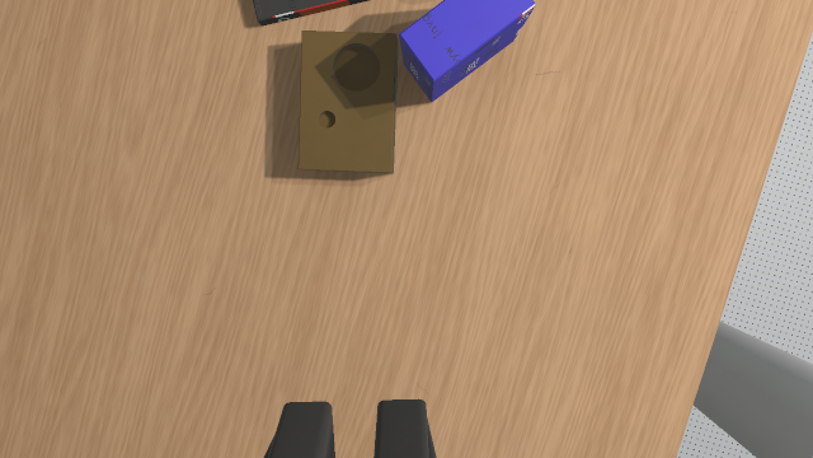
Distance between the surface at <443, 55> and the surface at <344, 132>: 0.094 m
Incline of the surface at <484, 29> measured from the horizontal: 0 deg
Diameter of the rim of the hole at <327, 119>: 0.011 m
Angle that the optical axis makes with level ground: 86 deg
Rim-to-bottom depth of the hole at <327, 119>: 0.006 m
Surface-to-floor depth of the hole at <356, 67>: 0.012 m
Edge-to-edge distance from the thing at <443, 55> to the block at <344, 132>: 0.004 m
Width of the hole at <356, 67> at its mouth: 0.030 m
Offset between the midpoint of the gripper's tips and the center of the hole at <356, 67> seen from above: 0.117 m
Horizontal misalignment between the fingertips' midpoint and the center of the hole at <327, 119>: 0.094 m
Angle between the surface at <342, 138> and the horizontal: 0 deg
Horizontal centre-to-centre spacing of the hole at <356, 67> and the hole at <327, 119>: 0.037 m
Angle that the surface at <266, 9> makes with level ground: 0 deg
